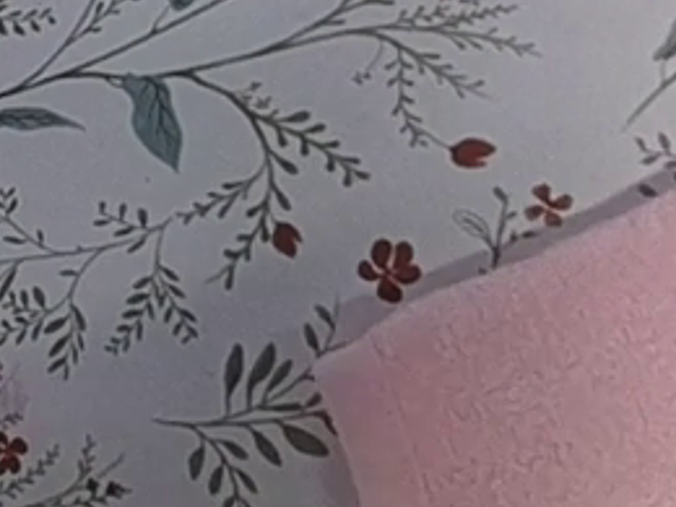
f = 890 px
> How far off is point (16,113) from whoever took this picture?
0.287m.
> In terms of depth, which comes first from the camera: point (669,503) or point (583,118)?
Point (669,503).
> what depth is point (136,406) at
0.246m.
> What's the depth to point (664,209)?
0.224m.
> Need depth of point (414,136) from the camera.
0.248m.
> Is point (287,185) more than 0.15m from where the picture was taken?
Yes.
